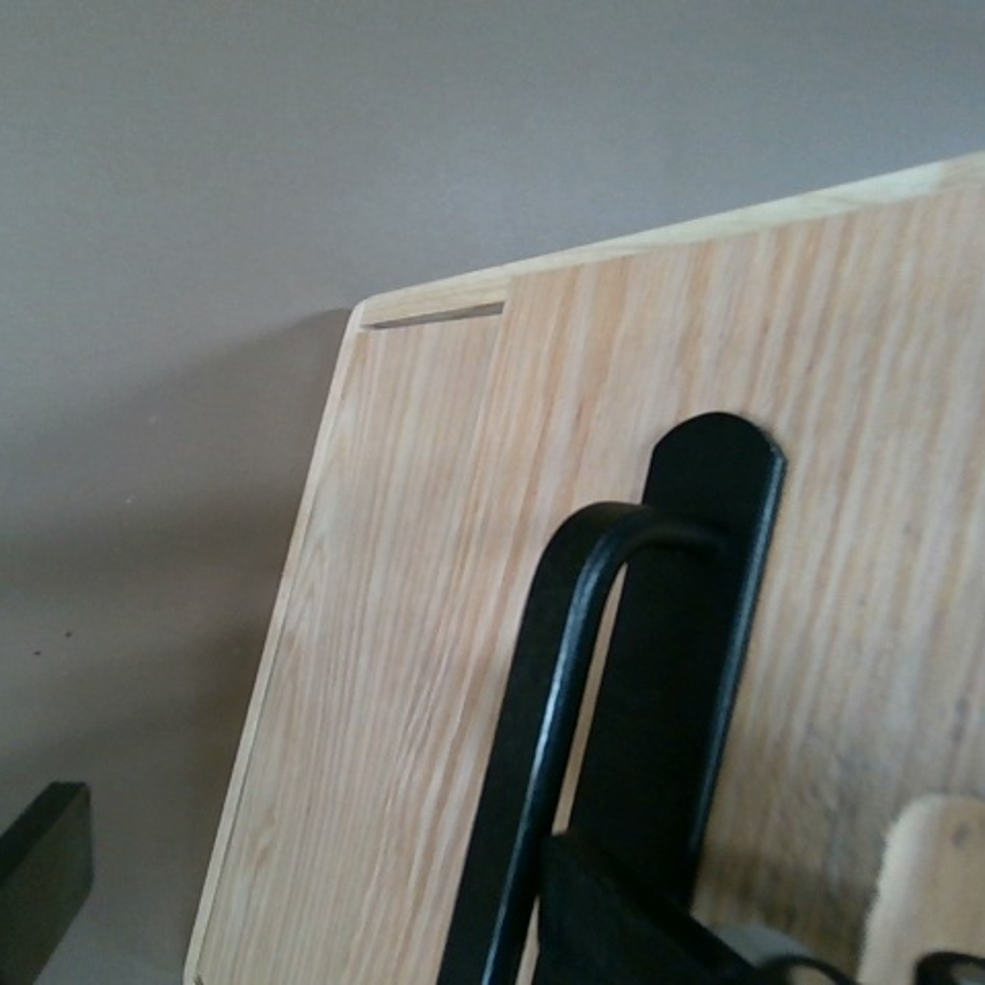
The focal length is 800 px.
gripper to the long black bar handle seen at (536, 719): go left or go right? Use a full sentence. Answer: To bring the tool in line with the long black bar handle seen at (536, 719), nudge it right.
